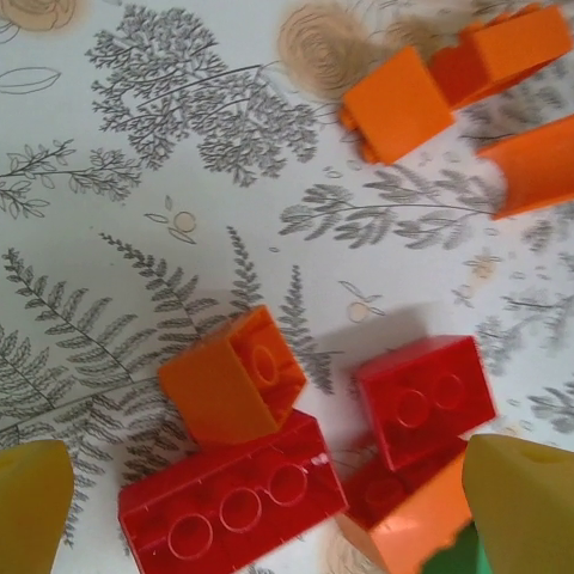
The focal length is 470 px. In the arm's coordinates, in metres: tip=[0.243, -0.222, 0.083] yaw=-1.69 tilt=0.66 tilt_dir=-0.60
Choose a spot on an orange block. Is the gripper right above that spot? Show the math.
Orange block: pixel (234, 388)
Going straight down, the gripper lands at: (212, 422)
Gap right in the image ≈ 0.005 m
Gap up in the image ≈ 0.011 m
Image right, in the arm's axes = (cos(yaw), sin(yaw)) = (cos(-1.69), sin(-1.69)) = (-0.119, -0.993)
Image up, in the arm's axes = (-sin(yaw), cos(yaw)) = (0.993, -0.119)
Move = gap right × image right + gap up × image up = 0.005 × (-0.119, -0.993) + 0.011 × (0.993, -0.119) = (0.010, -0.006) m
Target = tip + move = (0.243, -0.222) + (0.010, -0.006) = (0.253, -0.228) m
Length of the move = √(0.010² + (-0.006)²) = 0.012 m
Lined up (within 0.02 m)? 0.012 < 0.02, so yes
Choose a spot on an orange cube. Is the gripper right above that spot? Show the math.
Orange cube: pixel (498, 54)
Going straight down, the gripper lands at: (212, 422)
Gap right in the image ≈ 0.103 m
Gap up in the image ≈ 0.128 m
Image right, in the arm's axes = (cos(yaw), sin(yaw)) = (cos(-1.69), sin(-1.69)) = (-0.119, -0.993)
Image up, in the arm's axes = (-sin(yaw), cos(yaw)) = (0.993, -0.119)
Move = gap right × image right + gap up × image up = 0.103 × (-0.119, -0.993) + 0.128 × (0.993, -0.119) = (0.115, -0.118) m
Target = tip + move = (0.243, -0.222) + (0.115, -0.118) = (0.358, -0.340) m
Length of the move = √(0.115² + (-0.118)²) = 0.165 m
Lined up (within 0.02 m)? 0.165 ≥ 0.02, so no
